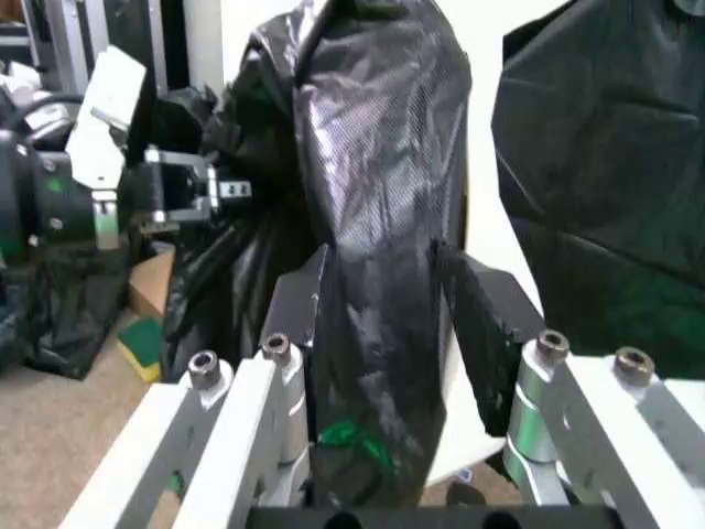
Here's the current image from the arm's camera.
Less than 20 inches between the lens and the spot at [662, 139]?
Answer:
Yes
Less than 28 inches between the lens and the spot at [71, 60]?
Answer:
No
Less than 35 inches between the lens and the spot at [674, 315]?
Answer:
Yes
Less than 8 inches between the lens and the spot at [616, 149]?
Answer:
No
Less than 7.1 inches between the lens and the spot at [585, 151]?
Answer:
No
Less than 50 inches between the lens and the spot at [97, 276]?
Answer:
Yes
